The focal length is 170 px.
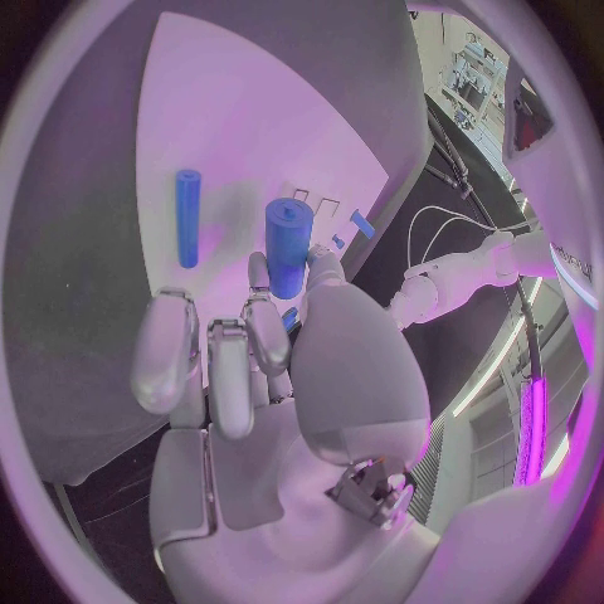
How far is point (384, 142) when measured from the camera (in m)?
0.193

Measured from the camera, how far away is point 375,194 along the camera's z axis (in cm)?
29.5

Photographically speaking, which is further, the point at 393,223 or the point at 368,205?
the point at 393,223

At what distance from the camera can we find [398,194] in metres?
0.431

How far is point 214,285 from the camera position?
154 millimetres

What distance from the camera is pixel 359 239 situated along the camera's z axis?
42.8 centimetres

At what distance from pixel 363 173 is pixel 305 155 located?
131 mm

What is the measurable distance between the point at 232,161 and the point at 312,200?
0.086 metres

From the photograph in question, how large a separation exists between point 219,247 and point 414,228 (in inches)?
30.29

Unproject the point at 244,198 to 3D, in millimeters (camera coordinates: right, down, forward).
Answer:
(-39, -62, 117)

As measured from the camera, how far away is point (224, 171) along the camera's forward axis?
92 millimetres

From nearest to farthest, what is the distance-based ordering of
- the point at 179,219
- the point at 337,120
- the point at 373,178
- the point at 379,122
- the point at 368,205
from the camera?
the point at 179,219, the point at 337,120, the point at 379,122, the point at 373,178, the point at 368,205

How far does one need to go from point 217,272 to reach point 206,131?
0.098 metres

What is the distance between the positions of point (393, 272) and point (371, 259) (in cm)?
11.3

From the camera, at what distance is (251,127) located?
8.3 centimetres

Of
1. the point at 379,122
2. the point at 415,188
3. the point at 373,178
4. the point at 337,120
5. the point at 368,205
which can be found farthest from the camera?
the point at 415,188

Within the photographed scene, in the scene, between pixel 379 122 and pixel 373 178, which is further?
pixel 373 178

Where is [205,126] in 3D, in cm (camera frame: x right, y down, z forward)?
(-4.9, -7.5, 6.5)

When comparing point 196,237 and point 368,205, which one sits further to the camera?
point 368,205

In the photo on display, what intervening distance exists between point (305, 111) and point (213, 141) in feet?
0.234

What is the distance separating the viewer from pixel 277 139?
0.101 metres

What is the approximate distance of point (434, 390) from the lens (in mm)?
851

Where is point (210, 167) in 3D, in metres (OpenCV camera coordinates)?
(-0.052, -0.065, 0.084)
